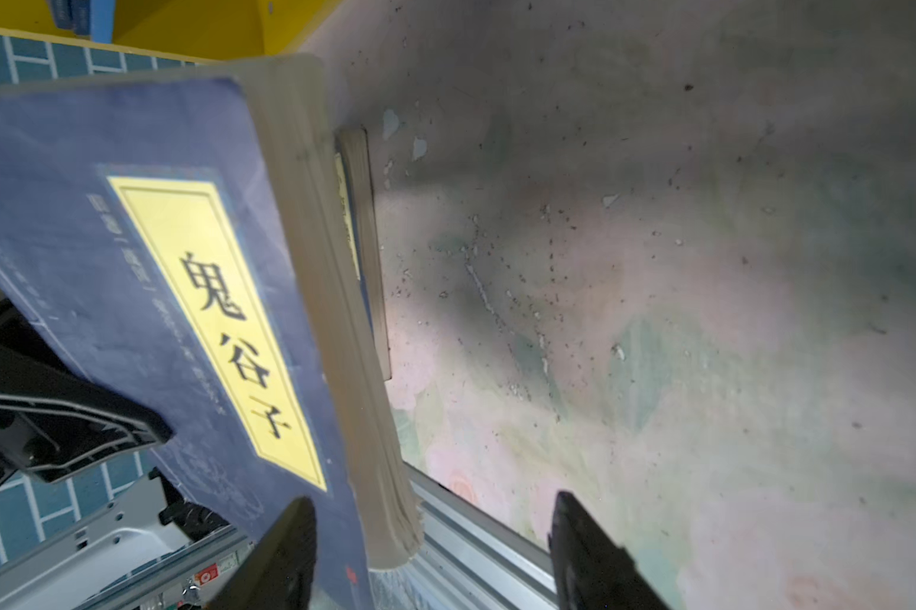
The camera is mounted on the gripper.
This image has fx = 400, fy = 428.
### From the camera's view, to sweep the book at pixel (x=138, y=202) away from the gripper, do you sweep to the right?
no

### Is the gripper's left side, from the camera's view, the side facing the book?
yes

